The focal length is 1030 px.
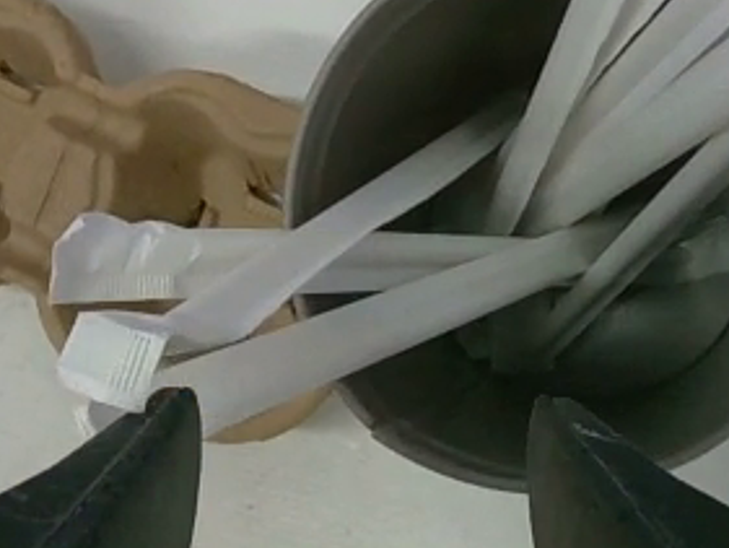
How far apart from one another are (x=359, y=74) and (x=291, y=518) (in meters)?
0.199

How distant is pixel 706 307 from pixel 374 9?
6.68 inches

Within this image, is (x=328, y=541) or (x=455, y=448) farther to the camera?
(x=328, y=541)

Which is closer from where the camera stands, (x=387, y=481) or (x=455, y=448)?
(x=455, y=448)

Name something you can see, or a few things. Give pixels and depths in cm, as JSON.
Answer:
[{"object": "grey straw cup", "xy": [592, 216], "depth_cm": 24.0}]

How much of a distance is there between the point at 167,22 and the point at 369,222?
0.204m

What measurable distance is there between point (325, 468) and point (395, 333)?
0.562 feet

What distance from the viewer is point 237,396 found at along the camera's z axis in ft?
0.561

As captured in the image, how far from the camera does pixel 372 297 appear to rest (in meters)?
0.200

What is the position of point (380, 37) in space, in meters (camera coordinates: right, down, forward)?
(0.003, -0.047, 0.204)

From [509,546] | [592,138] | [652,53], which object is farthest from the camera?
[509,546]

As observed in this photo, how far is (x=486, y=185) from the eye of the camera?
24.9cm

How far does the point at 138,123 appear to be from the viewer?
325 millimetres

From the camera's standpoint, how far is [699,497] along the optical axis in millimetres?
103

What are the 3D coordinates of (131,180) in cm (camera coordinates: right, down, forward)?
(-7.5, -3.0, 33.3)

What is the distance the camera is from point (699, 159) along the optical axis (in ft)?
0.678

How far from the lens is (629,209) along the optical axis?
0.784 ft

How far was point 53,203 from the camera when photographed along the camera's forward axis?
12.85 inches
